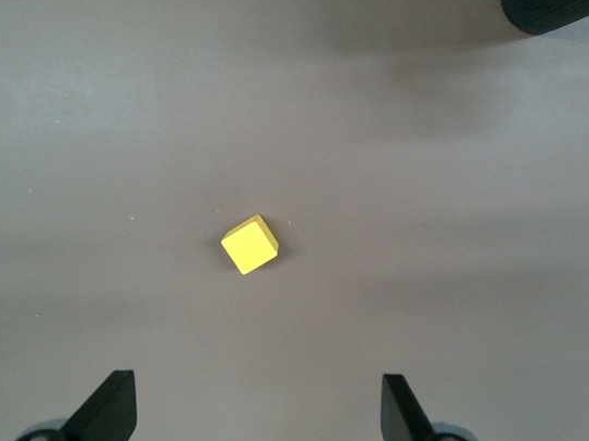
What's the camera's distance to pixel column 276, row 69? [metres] Around 0.498 m
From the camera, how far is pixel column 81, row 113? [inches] Around 19.9 in
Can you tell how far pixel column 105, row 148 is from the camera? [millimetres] Around 514 mm
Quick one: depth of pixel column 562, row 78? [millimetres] Around 502 mm
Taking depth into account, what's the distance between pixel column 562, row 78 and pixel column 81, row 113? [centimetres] Around 57.7 cm
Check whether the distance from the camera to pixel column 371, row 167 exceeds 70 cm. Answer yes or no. No
